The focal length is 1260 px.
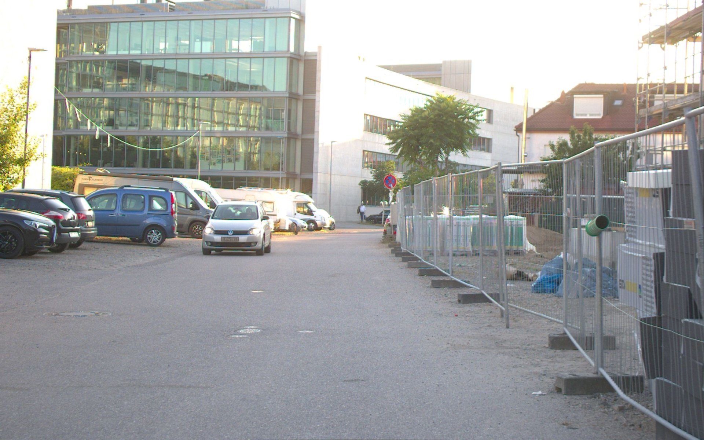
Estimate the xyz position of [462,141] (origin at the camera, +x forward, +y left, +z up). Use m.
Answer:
(53.52, -4.83, 3.14)

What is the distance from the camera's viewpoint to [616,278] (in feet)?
31.2

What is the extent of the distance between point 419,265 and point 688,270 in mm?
21799

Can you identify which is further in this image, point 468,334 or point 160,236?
point 160,236

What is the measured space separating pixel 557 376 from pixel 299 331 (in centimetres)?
418

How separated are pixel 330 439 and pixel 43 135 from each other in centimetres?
3908

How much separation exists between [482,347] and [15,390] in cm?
526

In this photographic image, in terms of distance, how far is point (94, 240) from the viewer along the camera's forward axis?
3431 cm

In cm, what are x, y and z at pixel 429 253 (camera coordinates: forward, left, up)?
(3109, -197, -93)

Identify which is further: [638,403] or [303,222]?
[303,222]

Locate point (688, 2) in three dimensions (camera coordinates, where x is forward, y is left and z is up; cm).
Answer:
(3287, -887, 553)

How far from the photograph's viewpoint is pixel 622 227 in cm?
925

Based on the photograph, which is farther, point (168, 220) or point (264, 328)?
point (168, 220)

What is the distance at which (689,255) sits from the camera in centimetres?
720

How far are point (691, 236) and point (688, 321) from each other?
54 cm

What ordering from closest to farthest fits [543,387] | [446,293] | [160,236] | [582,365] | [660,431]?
[660,431], [543,387], [582,365], [446,293], [160,236]

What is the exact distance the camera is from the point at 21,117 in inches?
1727

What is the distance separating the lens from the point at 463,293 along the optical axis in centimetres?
2088

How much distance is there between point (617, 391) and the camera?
9.87 meters

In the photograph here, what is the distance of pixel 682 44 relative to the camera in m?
33.9

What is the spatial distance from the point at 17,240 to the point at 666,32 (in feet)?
56.5

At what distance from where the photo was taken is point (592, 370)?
11.5m

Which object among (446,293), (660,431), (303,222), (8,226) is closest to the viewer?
(660,431)
